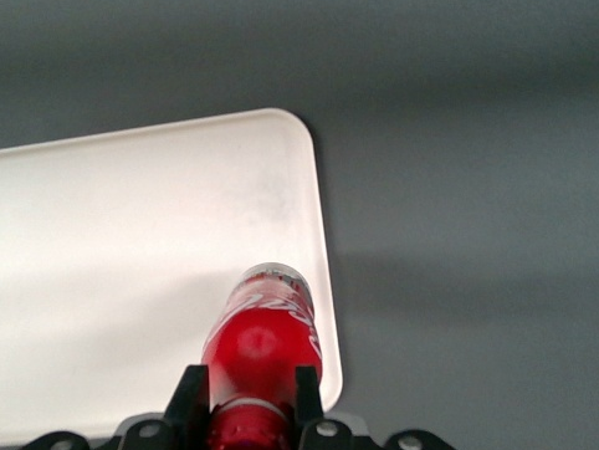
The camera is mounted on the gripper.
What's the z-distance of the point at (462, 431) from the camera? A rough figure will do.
17 inches
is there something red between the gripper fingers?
Yes, a red bottle is between the fingers.
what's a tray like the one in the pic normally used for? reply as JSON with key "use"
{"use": "holding or carrying items"}
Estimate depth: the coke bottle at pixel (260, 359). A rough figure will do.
7 inches
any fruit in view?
No, no fruit visible.
